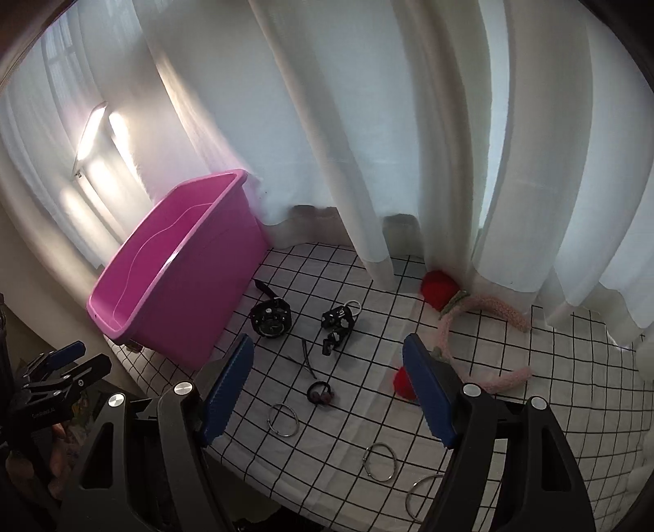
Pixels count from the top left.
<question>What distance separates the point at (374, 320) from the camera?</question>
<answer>37.9 cm</answer>
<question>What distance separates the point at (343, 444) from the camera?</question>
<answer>27.8 cm</answer>
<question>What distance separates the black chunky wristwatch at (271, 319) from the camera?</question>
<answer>37.6 cm</answer>
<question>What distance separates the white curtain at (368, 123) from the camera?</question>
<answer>28.0 cm</answer>
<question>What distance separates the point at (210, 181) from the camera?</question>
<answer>44.9 cm</answer>
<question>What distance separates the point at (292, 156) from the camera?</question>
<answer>38.5 cm</answer>
